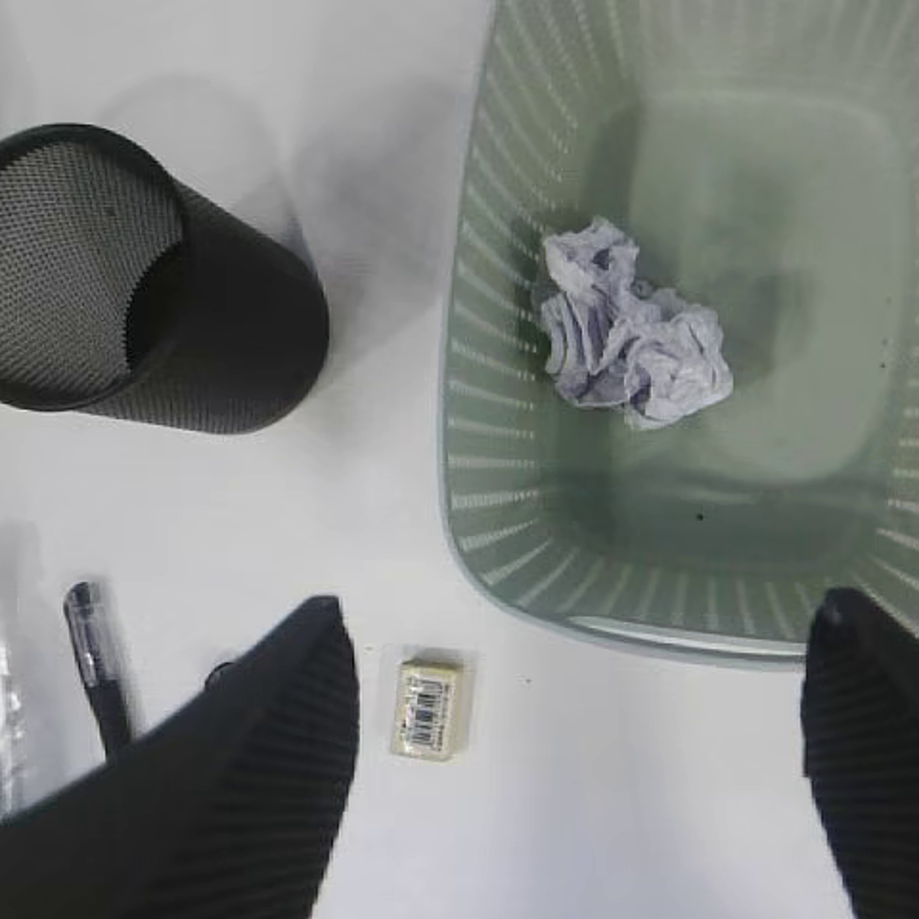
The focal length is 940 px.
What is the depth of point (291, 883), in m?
0.096
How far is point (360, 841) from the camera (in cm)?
34.9
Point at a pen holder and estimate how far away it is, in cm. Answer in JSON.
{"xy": [125, 301], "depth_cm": 36.3}
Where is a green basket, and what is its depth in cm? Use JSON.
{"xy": [818, 163], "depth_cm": 34.2}
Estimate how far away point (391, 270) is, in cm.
36.4
